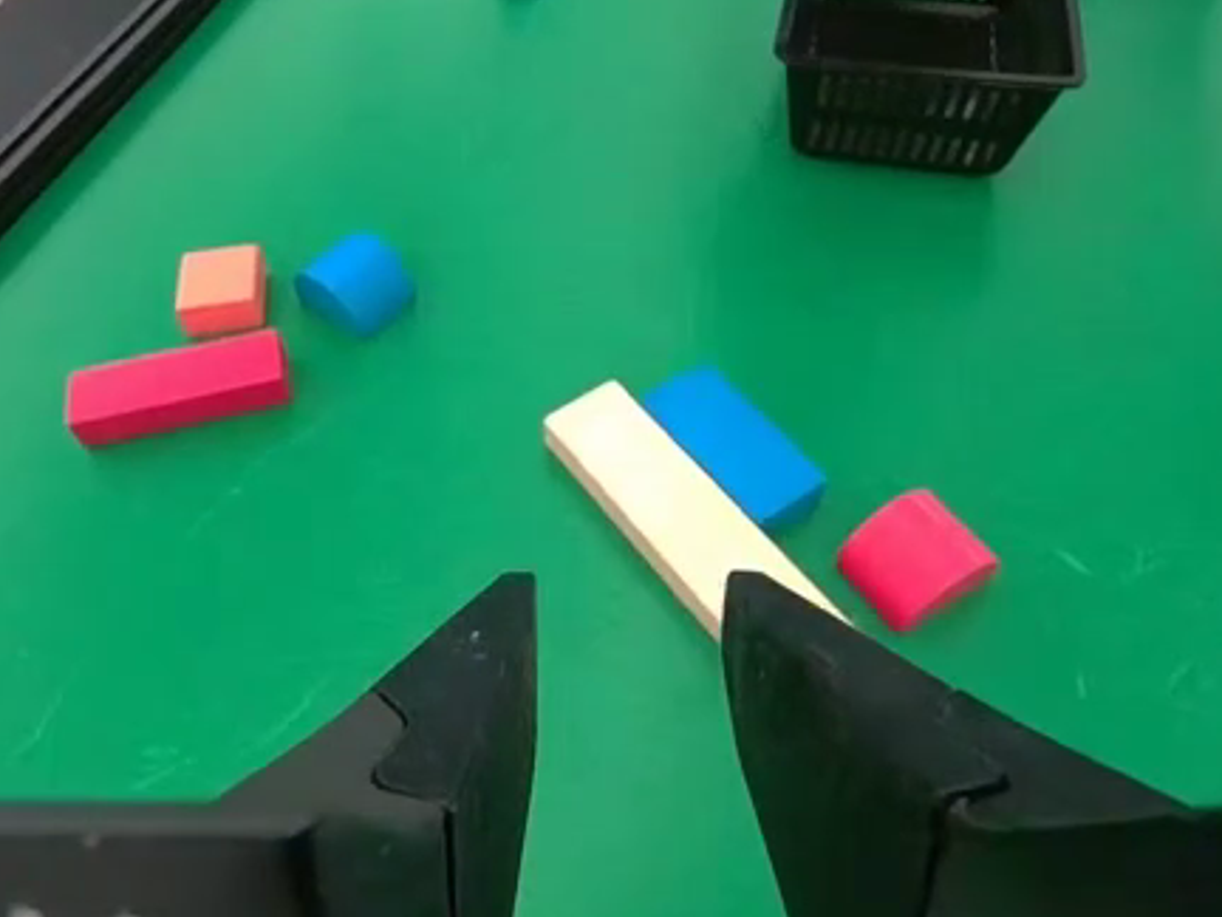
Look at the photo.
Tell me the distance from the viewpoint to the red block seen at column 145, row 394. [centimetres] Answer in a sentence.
The z-distance from the camera to the red block seen at column 145, row 394 is 32.0 cm.
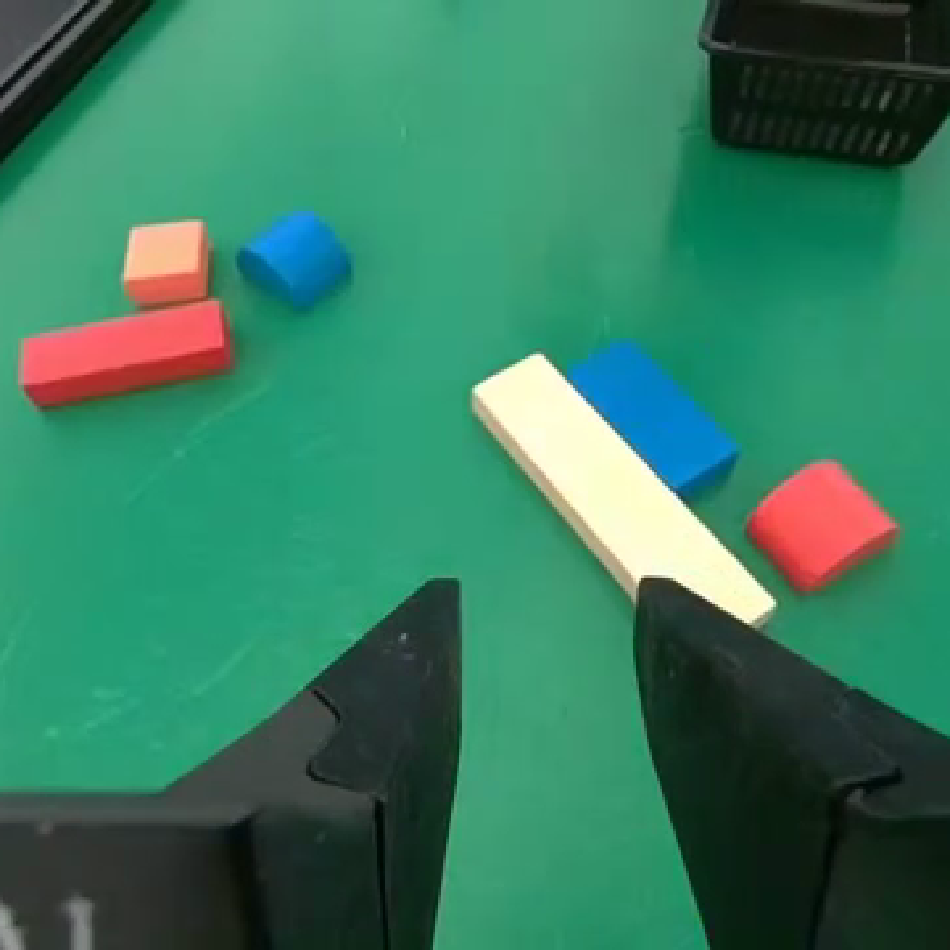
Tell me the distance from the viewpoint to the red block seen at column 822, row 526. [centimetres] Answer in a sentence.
The z-distance from the camera to the red block seen at column 822, row 526 is 25.7 cm.
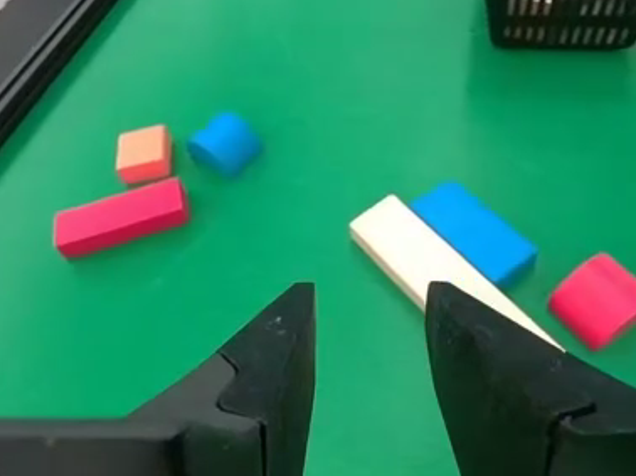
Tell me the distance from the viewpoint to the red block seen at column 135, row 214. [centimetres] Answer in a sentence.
The z-distance from the camera to the red block seen at column 135, row 214 is 30.7 cm.
